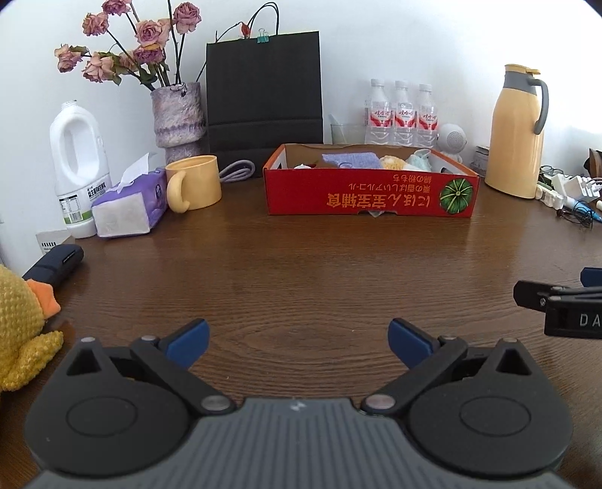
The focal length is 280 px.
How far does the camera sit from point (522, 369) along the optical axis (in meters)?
0.063

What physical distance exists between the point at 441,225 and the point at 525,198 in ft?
1.173

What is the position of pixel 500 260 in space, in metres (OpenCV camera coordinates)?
(0.250, 0.011, 0.285)

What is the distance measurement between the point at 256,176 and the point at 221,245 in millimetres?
312

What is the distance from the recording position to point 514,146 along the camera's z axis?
0.453m

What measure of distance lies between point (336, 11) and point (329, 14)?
21mm

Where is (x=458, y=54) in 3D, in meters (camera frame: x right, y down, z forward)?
(0.430, -0.533, 0.527)

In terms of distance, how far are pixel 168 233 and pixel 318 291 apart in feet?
0.823

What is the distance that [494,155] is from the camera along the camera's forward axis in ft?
1.682

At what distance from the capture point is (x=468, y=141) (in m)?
0.650

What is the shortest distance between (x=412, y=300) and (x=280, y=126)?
0.473m

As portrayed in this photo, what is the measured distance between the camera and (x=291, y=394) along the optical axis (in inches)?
6.54

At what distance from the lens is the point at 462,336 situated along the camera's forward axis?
195 millimetres

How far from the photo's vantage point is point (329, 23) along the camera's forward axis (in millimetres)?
521

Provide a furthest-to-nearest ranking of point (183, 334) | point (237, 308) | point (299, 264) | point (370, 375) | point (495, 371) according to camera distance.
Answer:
1. point (299, 264)
2. point (237, 308)
3. point (370, 375)
4. point (183, 334)
5. point (495, 371)

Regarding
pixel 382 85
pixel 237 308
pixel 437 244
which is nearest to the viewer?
pixel 237 308

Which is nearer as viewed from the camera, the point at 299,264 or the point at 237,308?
the point at 237,308

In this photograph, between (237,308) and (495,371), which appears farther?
(237,308)

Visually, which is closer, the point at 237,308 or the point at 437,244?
the point at 237,308

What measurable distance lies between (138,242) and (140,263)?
0.234 feet

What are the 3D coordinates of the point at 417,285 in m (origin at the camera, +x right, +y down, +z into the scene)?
(0.115, 0.033, 0.258)

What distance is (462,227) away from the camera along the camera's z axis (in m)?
0.366

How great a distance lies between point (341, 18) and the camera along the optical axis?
0.513 meters
